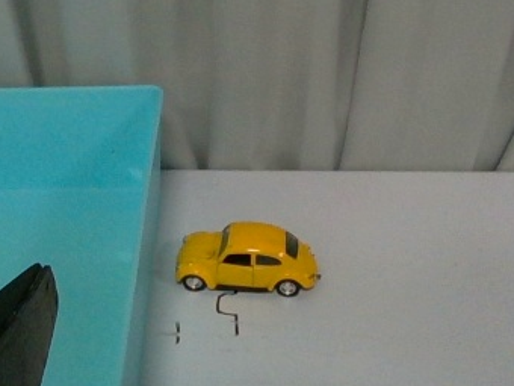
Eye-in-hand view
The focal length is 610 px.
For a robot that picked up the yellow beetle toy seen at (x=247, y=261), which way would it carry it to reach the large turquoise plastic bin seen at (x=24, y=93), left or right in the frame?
left
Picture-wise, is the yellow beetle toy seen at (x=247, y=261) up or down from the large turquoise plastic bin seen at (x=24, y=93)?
down
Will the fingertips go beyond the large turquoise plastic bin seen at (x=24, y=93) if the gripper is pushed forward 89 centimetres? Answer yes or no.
Yes.
